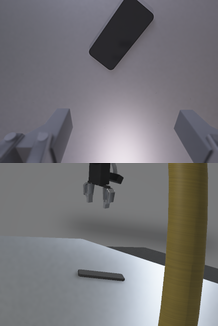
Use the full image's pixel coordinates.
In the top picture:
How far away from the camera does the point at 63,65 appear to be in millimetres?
325

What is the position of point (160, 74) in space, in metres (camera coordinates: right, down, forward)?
(0.123, -0.017, 0.302)

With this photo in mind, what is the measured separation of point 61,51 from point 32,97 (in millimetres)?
164

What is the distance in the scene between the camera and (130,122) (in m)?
0.35

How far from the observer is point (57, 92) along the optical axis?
350 mm

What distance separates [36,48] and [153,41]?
286 millimetres

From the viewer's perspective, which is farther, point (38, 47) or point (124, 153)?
point (124, 153)

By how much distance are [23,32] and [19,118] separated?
25.7 cm

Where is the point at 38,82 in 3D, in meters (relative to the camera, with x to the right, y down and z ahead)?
(-0.195, 0.001, 0.348)

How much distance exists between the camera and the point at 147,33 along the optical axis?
0.921 feet

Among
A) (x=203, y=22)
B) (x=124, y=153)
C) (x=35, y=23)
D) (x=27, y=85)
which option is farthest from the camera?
(x=124, y=153)

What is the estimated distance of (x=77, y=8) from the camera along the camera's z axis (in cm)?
28.4

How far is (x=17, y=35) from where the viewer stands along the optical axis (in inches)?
12.53

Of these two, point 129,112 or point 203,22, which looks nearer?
point 203,22

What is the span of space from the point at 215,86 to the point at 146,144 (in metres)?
0.23

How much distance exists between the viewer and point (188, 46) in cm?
27.8

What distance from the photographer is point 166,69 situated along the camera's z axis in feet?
0.97

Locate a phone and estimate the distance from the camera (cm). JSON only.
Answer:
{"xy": [121, 33], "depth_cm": 28.0}
